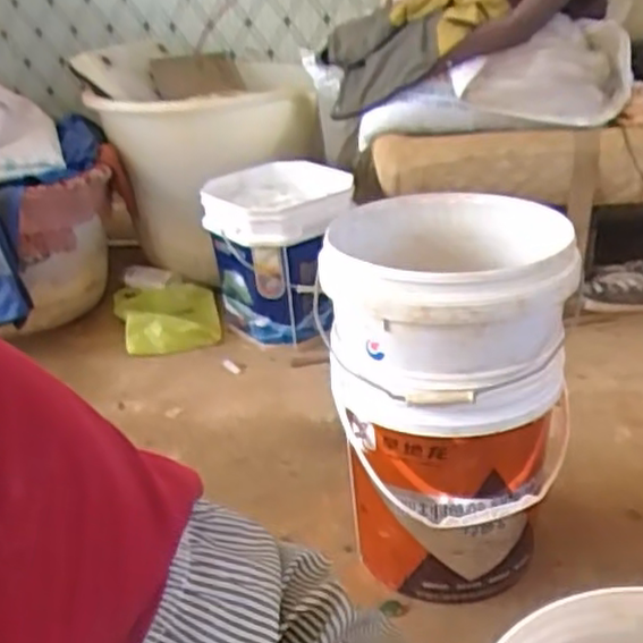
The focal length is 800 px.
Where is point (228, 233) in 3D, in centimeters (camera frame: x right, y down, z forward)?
(-19.0, -18.0, 164.1)

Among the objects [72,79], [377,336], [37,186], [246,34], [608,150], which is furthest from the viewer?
[72,79]

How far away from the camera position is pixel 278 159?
1.830m

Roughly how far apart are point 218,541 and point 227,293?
1.423m

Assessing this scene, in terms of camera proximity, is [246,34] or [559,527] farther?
[246,34]

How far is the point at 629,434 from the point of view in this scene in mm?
1402

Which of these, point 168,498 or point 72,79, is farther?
point 72,79

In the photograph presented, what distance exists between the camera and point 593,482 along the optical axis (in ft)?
4.213

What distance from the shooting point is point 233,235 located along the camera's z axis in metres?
1.630

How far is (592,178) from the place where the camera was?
156.3 cm

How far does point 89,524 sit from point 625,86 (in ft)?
5.314

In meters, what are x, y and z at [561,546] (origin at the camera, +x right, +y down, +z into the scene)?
(0.359, 0.335, 1.190)

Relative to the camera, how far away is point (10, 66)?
7.669 feet

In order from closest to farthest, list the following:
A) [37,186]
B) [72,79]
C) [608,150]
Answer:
[608,150] < [37,186] < [72,79]

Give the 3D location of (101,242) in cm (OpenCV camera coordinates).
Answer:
(-53.7, -19.3, 196.2)

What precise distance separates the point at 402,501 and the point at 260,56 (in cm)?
148.5

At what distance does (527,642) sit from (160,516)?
436 mm

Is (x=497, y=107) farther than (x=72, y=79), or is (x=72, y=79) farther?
(x=72, y=79)

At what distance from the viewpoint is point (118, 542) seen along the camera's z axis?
272mm

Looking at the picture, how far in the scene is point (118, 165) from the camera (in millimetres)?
1862

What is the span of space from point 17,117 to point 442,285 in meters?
1.249

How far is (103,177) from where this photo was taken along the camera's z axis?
1.812 metres

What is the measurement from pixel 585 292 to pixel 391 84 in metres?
0.653
